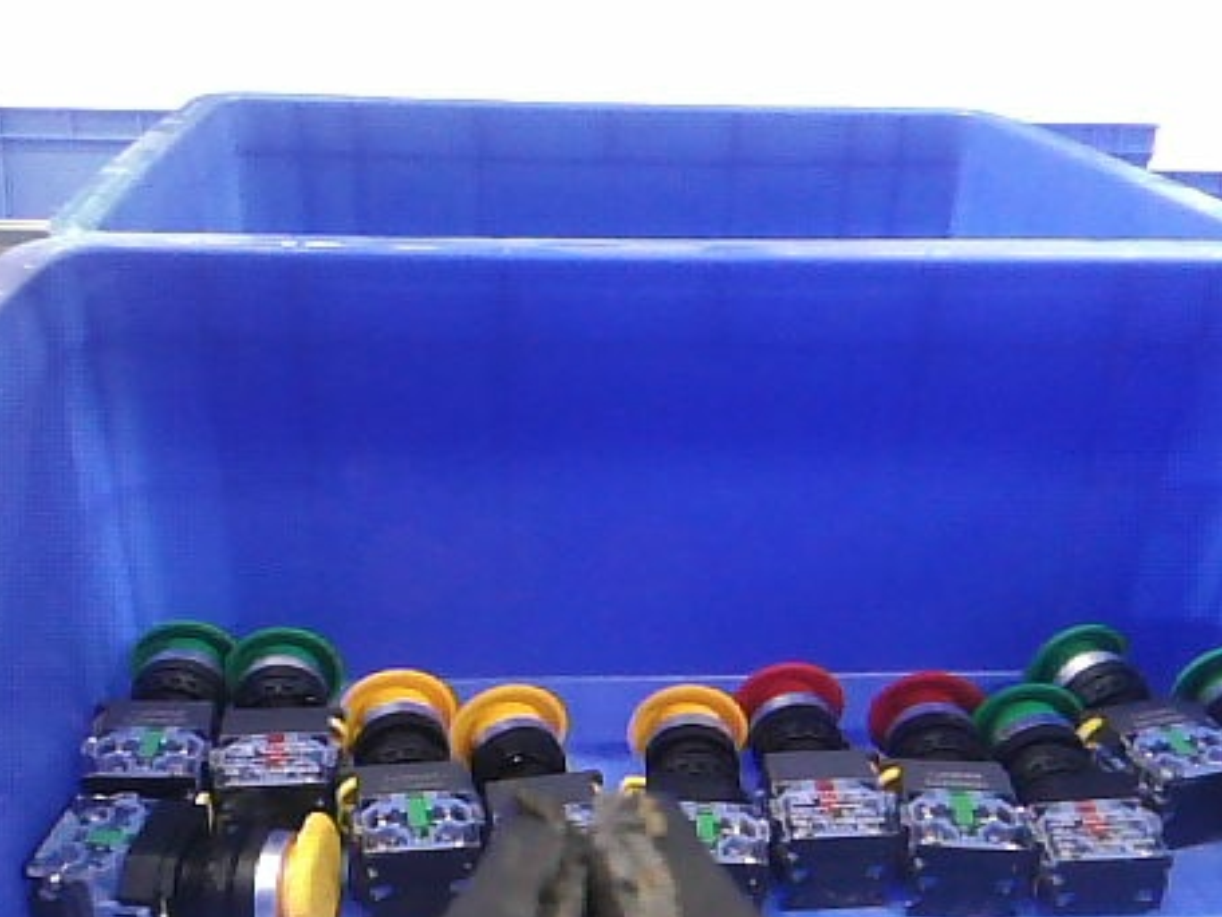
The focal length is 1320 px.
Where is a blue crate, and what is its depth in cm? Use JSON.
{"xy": [352, 167], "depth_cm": 69.9}
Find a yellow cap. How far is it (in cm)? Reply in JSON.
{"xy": [309, 883], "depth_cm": 34.4}
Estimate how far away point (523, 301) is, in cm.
41.2
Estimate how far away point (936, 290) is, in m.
0.424
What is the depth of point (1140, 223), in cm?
55.7
